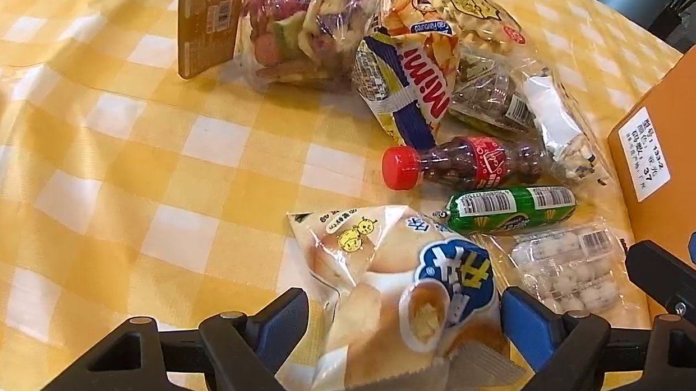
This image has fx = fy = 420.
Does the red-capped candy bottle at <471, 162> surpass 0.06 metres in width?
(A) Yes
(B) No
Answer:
B
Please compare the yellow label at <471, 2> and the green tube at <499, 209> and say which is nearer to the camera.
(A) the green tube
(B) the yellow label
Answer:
A
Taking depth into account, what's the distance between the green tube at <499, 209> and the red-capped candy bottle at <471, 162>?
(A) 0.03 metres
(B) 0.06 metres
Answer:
A
